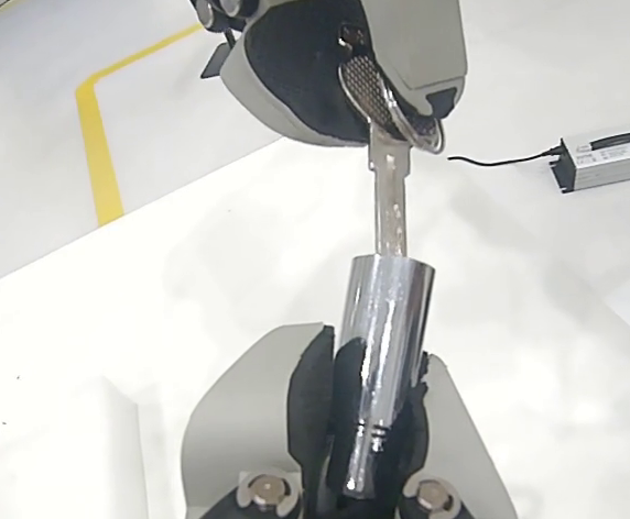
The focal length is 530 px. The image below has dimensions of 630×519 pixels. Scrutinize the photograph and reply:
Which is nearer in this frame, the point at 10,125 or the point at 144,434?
the point at 144,434

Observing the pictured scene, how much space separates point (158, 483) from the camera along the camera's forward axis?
0.384 m

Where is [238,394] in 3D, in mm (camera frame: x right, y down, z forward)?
(-14, 25, 96)

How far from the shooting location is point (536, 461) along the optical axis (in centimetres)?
32.0

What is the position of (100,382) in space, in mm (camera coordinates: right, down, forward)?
(-170, 95, 406)

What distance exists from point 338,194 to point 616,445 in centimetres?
35.6

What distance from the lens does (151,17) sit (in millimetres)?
3199

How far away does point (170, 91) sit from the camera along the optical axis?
8.095 feet

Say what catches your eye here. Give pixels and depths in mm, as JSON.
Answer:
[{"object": "key blade", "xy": [389, 206], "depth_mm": 133}]

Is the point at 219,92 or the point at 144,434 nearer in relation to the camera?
the point at 144,434

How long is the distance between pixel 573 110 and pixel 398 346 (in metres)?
1.745

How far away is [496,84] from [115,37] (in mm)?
2246

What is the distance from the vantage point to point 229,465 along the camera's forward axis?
0.086 metres

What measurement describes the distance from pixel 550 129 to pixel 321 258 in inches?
52.41

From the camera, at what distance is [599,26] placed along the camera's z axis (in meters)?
1.896

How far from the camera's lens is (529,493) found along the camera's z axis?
30.6 cm

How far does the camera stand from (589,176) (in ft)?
4.450

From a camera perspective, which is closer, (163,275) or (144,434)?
(144,434)
